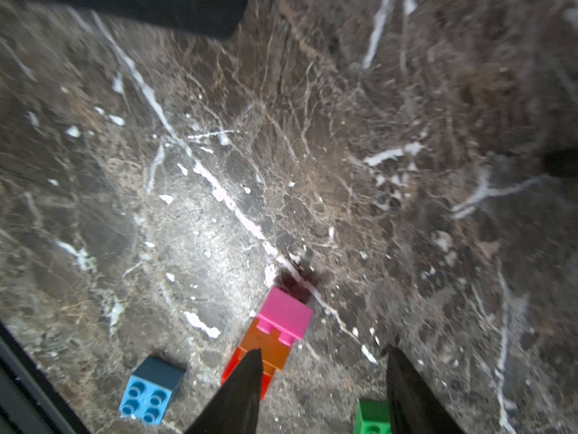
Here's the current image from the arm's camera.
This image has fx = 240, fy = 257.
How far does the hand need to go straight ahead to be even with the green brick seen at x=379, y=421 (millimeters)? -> Approx. 44mm.
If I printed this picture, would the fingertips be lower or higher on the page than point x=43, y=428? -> The fingertips are higher in the picture.
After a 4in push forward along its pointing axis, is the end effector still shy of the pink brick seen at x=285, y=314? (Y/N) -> N
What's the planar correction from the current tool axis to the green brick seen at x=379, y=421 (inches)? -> The gripper should go 1.8in right and 5.0in down.
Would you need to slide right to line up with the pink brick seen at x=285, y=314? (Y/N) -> N
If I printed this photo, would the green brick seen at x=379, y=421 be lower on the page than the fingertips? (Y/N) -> Y.
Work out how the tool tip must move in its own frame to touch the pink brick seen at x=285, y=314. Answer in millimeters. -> It's 23mm left, 30mm down and 52mm forward in the gripper's frame.
